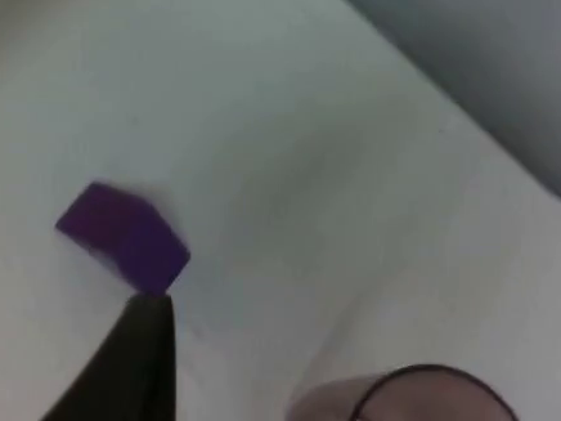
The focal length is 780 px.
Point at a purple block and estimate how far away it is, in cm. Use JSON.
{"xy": [111, 222], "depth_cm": 33.9}
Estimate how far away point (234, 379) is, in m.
0.345
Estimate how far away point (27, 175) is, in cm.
35.9
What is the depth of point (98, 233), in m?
0.341
